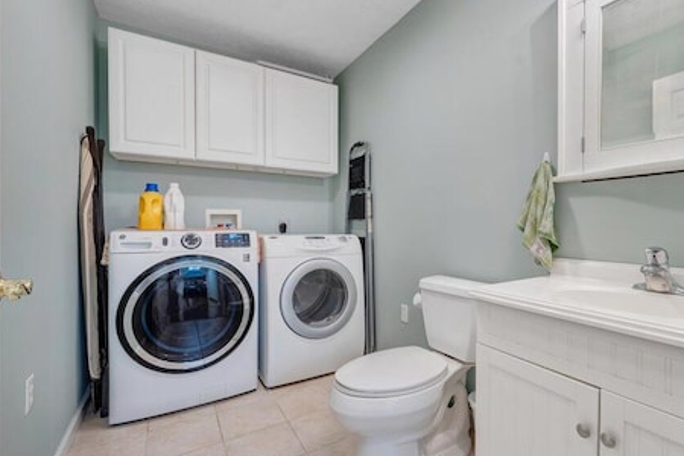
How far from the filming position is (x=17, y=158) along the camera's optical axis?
131 cm

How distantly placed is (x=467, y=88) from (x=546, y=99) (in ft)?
1.54

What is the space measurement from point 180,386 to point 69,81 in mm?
1609

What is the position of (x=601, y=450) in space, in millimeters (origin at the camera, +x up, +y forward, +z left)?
(-523, 731, -611)

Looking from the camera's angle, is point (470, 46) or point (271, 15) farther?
point (271, 15)

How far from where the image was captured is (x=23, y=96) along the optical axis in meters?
1.35

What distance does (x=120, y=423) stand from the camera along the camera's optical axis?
201cm

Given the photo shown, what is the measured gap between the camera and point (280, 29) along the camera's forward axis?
246 cm

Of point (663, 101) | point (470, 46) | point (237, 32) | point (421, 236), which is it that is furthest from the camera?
point (237, 32)

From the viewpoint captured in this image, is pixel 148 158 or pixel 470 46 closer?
pixel 470 46

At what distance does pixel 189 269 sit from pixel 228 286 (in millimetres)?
227

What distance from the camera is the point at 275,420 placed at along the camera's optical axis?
1.92m

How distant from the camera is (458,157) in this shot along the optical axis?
175 centimetres

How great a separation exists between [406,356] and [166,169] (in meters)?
2.16

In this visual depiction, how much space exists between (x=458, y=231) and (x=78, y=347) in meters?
2.05

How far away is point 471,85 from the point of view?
1.67 meters

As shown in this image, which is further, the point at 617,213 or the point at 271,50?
the point at 271,50

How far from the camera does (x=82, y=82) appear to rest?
84.9 inches

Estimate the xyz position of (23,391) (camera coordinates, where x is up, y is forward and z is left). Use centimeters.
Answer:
(-53, 134, 101)

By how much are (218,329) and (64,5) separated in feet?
5.58

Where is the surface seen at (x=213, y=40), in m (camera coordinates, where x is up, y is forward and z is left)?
(1.31, 2.67, 0.85)

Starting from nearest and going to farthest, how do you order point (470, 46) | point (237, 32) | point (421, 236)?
1. point (470, 46)
2. point (421, 236)
3. point (237, 32)

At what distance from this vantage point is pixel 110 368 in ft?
6.54
